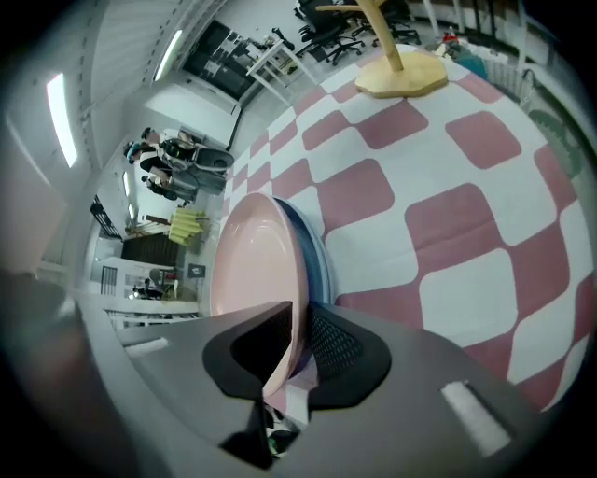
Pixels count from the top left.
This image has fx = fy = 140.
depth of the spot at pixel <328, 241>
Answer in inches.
6.4 in

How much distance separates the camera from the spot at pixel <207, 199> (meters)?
3.009 m

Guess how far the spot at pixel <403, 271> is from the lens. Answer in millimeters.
108 mm

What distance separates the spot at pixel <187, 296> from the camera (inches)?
91.8 in

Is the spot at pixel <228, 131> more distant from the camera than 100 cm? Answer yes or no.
yes

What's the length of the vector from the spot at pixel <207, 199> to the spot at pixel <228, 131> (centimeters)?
188.5 cm

